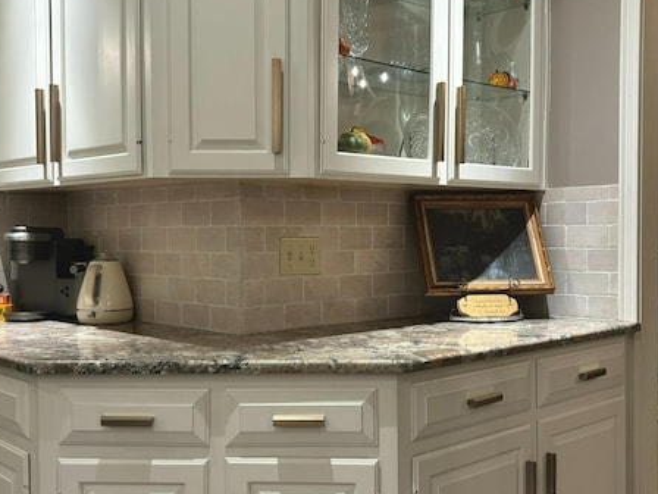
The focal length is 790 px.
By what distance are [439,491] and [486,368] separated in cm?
34

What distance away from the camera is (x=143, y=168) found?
6.81 ft

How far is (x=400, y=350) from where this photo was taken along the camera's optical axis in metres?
1.97

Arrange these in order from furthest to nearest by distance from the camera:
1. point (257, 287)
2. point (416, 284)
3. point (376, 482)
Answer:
point (416, 284), point (257, 287), point (376, 482)

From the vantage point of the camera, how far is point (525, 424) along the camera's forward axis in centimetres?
216

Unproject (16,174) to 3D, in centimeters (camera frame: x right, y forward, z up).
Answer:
(-102, 255, 24)

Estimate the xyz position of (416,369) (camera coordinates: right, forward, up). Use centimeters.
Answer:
(20, 182, -28)

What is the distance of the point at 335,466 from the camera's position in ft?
5.88

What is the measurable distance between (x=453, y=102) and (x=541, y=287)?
28.0 inches

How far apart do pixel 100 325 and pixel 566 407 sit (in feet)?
4.73

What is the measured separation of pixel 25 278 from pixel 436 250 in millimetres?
1447

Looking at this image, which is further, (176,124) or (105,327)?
(105,327)

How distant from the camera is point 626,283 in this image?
2.54 metres

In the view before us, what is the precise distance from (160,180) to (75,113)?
37 cm

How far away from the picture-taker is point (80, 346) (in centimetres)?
205

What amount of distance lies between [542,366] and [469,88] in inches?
35.8

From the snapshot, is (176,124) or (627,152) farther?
(627,152)

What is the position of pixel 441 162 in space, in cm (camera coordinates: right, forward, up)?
(34, 240, 26)

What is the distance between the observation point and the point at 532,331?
2.36 m

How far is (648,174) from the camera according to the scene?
2546 millimetres

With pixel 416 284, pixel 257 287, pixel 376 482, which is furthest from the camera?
pixel 416 284

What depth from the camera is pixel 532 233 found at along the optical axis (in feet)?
8.99

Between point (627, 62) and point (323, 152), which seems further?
point (627, 62)
